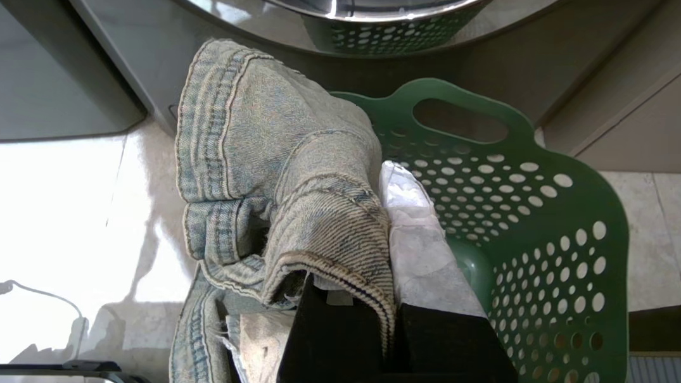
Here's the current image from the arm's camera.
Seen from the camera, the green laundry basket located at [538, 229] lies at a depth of 534 millimetres.
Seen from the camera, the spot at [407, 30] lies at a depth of 432 millimetres.
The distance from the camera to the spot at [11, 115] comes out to 655 millimetres.
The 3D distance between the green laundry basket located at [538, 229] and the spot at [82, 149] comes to 766 millimetres.
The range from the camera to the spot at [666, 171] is 741 millimetres.
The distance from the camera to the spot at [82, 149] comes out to 745 millimetres.
